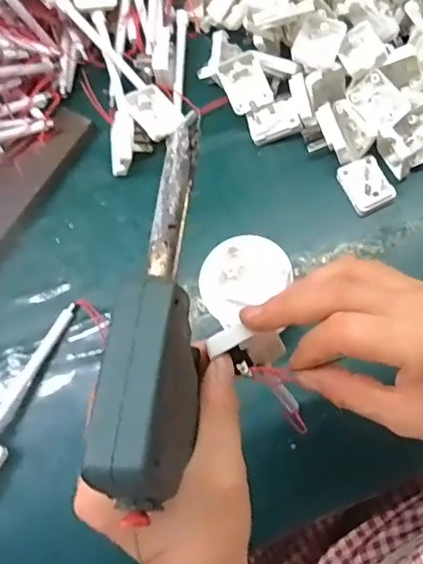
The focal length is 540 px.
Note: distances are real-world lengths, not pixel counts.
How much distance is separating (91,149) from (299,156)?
0.194 meters

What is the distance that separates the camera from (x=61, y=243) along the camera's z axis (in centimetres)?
49.8

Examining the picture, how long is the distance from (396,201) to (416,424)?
9.62 inches

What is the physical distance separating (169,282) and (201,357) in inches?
2.71

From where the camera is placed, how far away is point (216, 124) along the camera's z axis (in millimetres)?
492

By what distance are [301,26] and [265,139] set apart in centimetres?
10.6

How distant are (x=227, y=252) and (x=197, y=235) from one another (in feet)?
0.340

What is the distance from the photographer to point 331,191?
46.5 cm

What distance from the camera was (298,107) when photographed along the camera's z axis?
462 millimetres

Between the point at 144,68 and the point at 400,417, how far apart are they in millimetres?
400

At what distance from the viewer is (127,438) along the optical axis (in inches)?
8.74

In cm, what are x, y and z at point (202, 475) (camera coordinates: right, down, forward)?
(0.0, 8.6, 26.6)

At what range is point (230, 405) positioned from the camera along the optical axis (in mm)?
285

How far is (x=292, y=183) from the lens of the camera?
47.8 cm

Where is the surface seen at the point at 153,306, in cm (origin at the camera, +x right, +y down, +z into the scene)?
(-2.2, 0.8, 23.8)

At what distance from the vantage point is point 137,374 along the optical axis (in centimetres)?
22.7

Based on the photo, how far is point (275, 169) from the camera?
48.2cm

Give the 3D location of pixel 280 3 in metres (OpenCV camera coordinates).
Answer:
(0.060, -0.243, 0.437)
